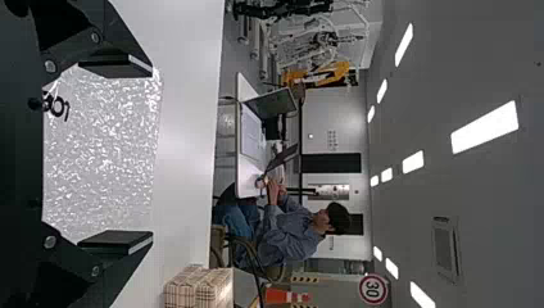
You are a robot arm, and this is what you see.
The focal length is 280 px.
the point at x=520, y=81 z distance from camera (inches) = 95
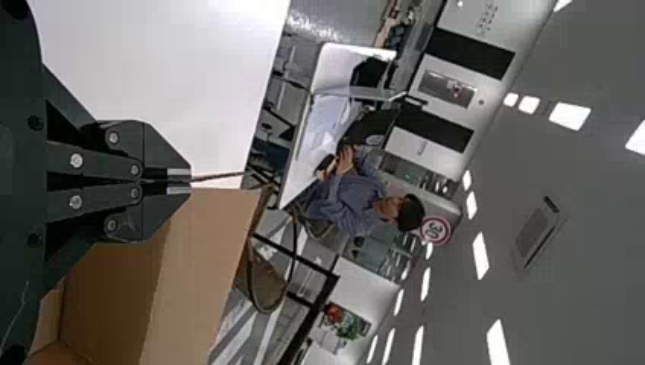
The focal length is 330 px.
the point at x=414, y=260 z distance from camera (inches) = 464
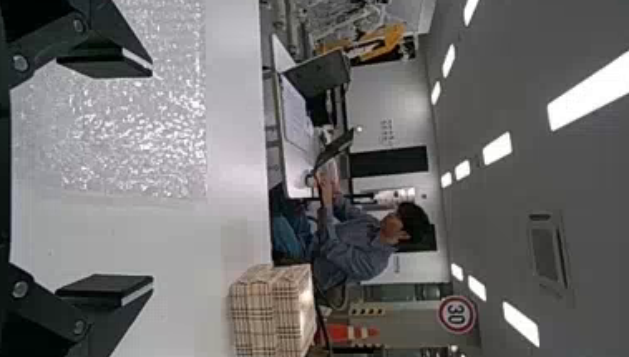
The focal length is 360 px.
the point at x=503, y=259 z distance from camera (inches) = 215
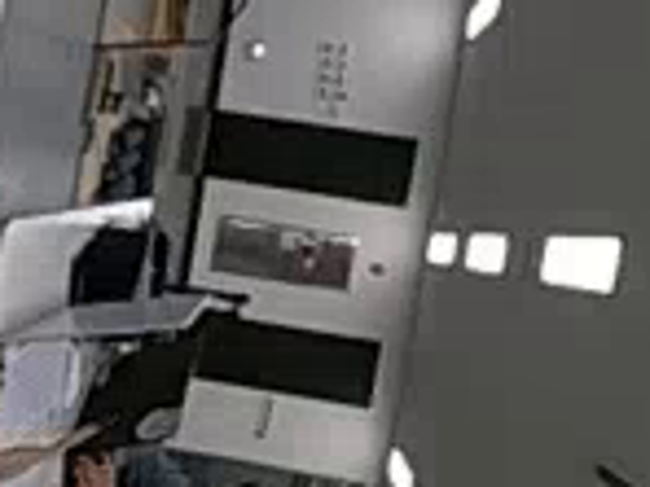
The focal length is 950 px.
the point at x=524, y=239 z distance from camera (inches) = 276
